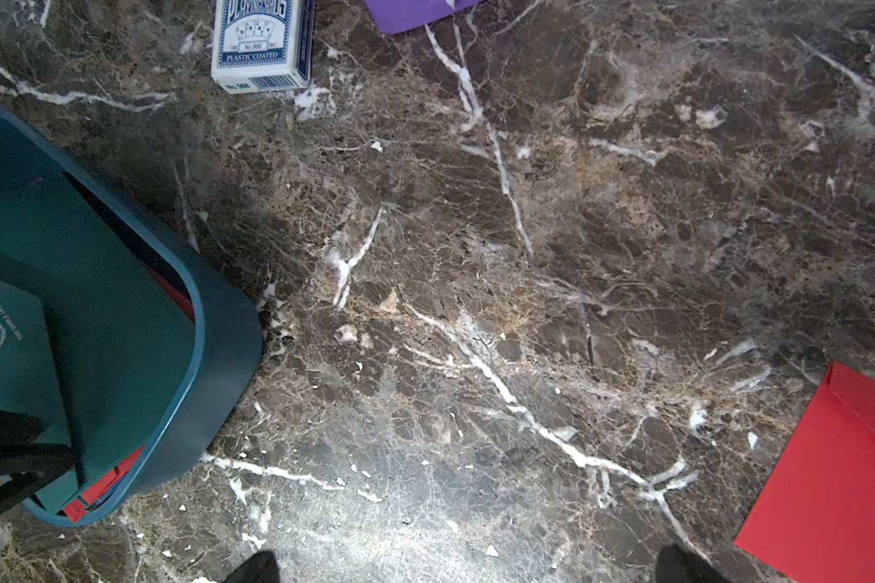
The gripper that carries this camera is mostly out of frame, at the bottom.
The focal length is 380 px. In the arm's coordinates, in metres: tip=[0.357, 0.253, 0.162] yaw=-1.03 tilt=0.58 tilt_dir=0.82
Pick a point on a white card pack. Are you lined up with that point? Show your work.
White card pack: at (260, 41)
Where the gripper would land: (512, 456)
Gap right in the image ≈ -0.169 m
Gap up in the image ≈ 0.259 m
Image right, in the arm's axes = (cos(yaw), sin(yaw)) = (cos(-1.03), sin(-1.03)) = (0.515, -0.857)
Image up, in the arm's axes = (-sin(yaw), cos(yaw)) = (0.857, 0.515)
Move = gap right × image right + gap up × image up = -0.169 × (0.515, -0.857) + 0.259 × (0.857, 0.515) = (0.135, 0.278) m
New position = tip + move = (0.357, 0.253) + (0.135, 0.278) = (0.492, 0.531) m
Distance to move = √(0.135² + 0.278²) = 0.309 m
Lined up (within 0.02 m)? 0.309 ≥ 0.02, so no
